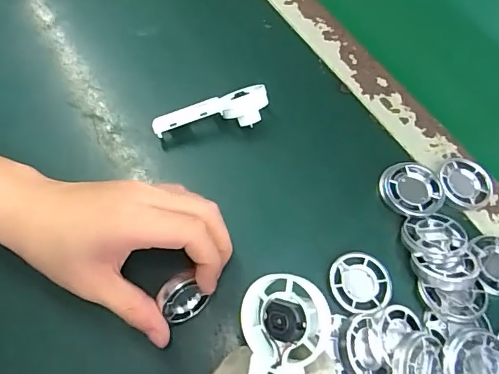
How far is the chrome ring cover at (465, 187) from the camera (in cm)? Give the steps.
Edges: (440, 184), (493, 184)
Physical span: about 3.9 cm
Span in the image = 493 - 440 = 53 px
Focal length: about 450 px
Depth = focal length * physical span / span in the image = 450 * 3.9 / 53 = 33.1 cm
